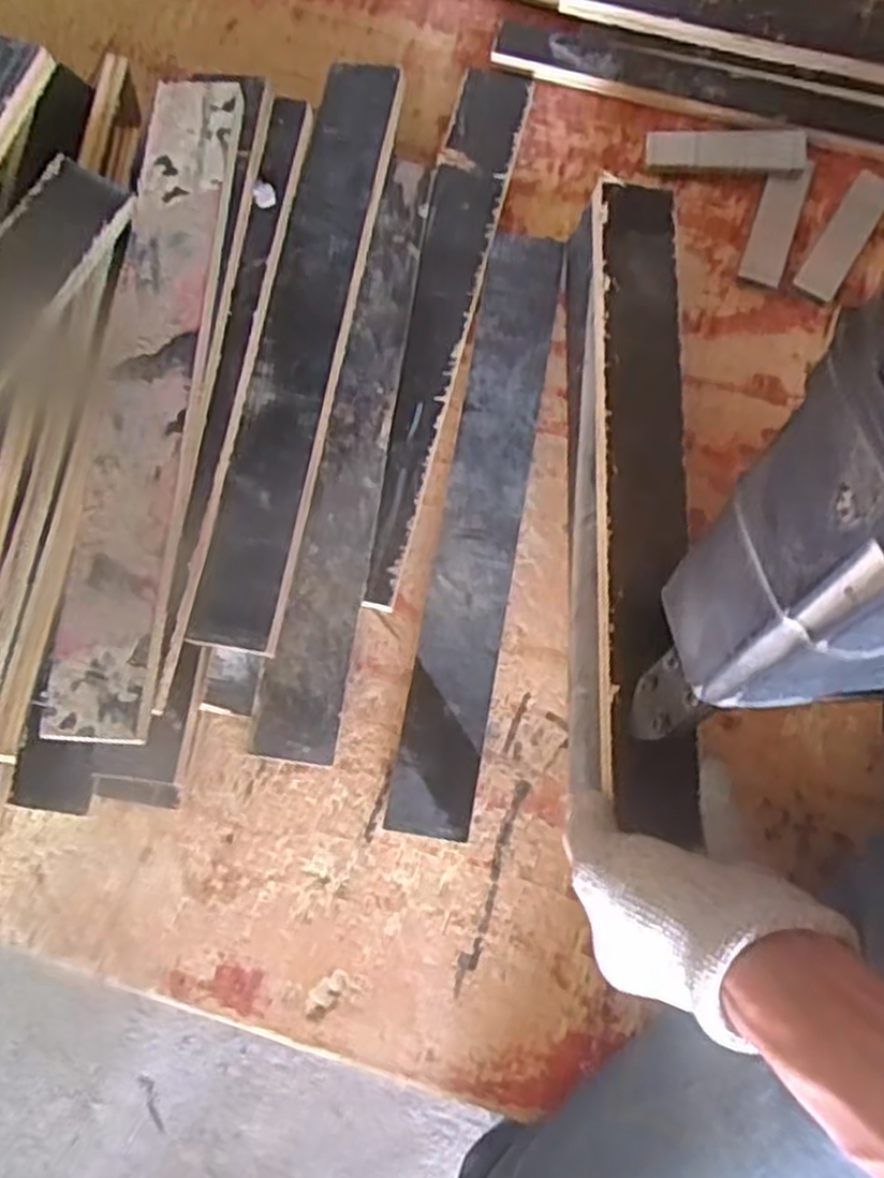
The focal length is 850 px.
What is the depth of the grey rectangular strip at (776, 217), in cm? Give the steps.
Endpoints: (808, 161), (770, 289)
True size ≈ 8.5 cm
Size in the image = √((808 - 770)² + (289 - 161)²) = 134 px
Distance from the camera = focal length × true size / size in the image = 850 × 8.5 / 134 = 53.9 cm
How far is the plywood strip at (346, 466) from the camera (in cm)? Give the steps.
Endpoints: (404, 160), (289, 761)
True size ≈ 34.4 cm
Size in the image = √((404 - 289)² + (761 - 160)²) = 612 px
Distance from the camera = focal length × true size / size in the image = 850 × 34.4 / 612 = 47.8 cm
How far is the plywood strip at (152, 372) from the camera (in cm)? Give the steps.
Endpoints: (206, 79), (93, 741)
True size ≈ 34.3 cm
Size in the image = √((206 - 93)² + (741 - 79)²) = 672 px
Distance from the camera = focal length × true size / size in the image = 850 × 34.3 / 672 = 43.4 cm
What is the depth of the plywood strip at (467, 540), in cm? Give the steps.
Endpoints: (525, 239), (425, 836)
True size ≈ 35.1 cm
Size in the image = √((525 - 425)² + (836 - 239)²) = 605 px
Distance from the camera = focal length × true size / size in the image = 850 × 35.1 / 605 = 49.3 cm
